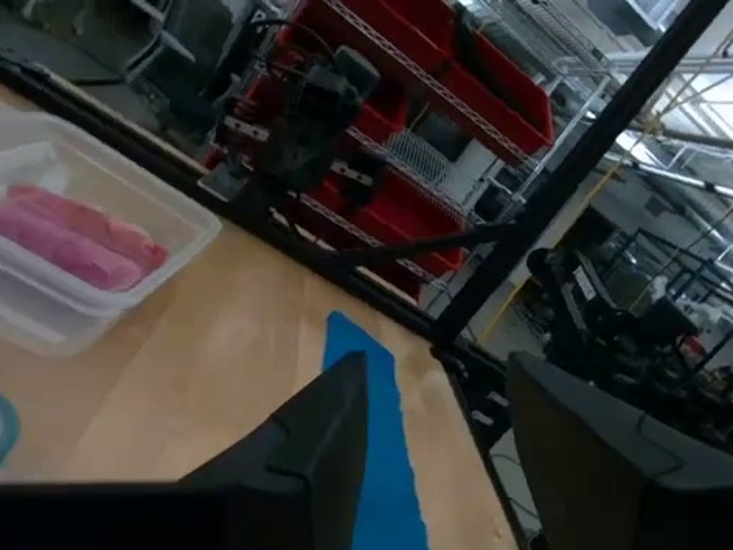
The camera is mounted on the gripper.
What's the lateral misalignment of the blue strip near <392, 533> relative to the jaws?
1.2 centimeters left

How far does the hand need to go straight ahead to be even with the blue strip near <392, 533>?
about 18.8 centimeters

Vertical misalignment, gripper frame, to the blue strip near <392, 533>: how much and which way?
24.4 centimeters down

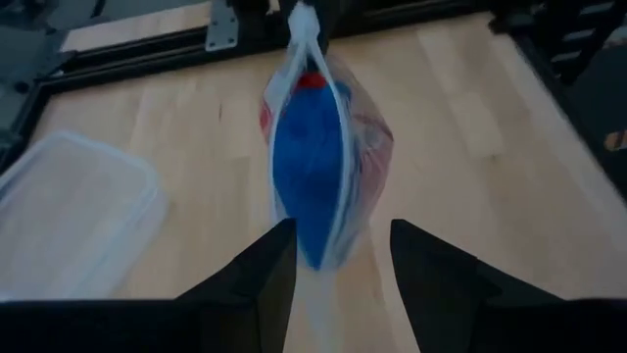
What's the lateral misalignment of the bag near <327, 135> relative to the jaws?
0.5 centimeters left

How far does the hand need to go straight ahead to be even with the bag?
about 4.0 centimeters

Vertical misalignment, gripper frame, to the bag: how much and which way?
2.6 centimeters up

